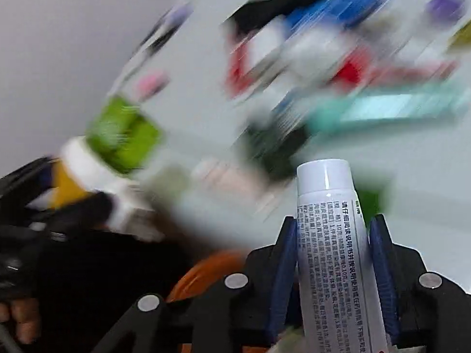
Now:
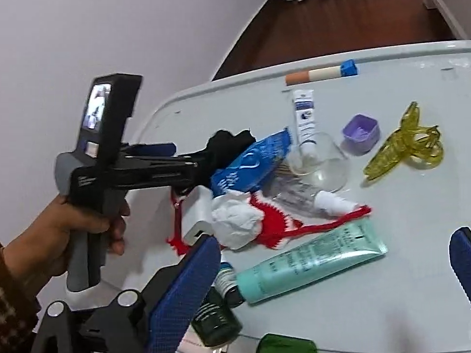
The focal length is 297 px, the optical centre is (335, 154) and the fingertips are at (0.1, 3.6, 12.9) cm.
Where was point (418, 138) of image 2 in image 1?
out of view
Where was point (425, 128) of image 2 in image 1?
out of view
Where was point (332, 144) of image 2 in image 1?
[414, 14]
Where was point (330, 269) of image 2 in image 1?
[407, 118]
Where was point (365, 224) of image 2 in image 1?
[444, 86]
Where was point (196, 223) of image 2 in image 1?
[267, 56]
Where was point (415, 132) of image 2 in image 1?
out of view
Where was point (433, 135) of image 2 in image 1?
out of view
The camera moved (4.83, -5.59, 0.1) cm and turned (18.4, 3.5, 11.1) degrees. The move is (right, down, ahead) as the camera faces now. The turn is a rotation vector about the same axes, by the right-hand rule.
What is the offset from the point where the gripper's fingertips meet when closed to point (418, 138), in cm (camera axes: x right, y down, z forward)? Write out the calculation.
Same point in image 1: out of view, so can't triangulate
Depth by eye ≈ 27.0 cm
Right of the camera ≈ 7.8 cm
Down from the camera ≈ -1.5 cm
Offset = (right, down, depth) - fingertips = (7.8, -1.5, 27.0) - (0.1, 3.6, 12.9) = (7.7, -5.1, 14.1) cm
Would the fingertips close on that exact spot? no
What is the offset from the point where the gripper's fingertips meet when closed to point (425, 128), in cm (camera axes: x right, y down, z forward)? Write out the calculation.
Same point in image 1: out of view, so can't triangulate
Depth by eye ≈ 27.2 cm
Right of the camera ≈ 8.5 cm
Down from the camera ≈ -2.5 cm
Offset = (right, down, depth) - fingertips = (8.5, -2.5, 27.2) - (0.1, 3.6, 12.9) = (8.4, -6.1, 14.3) cm
Would the fingertips close on that exact spot? no
